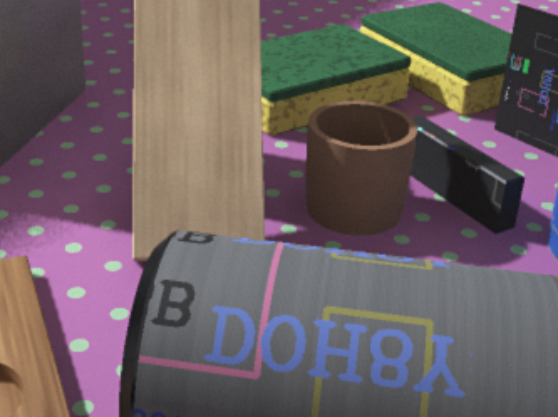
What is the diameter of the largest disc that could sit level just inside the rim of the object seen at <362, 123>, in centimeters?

3.8

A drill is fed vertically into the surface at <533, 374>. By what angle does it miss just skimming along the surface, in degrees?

53

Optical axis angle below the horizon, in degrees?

32

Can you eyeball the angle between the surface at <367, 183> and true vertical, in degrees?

2

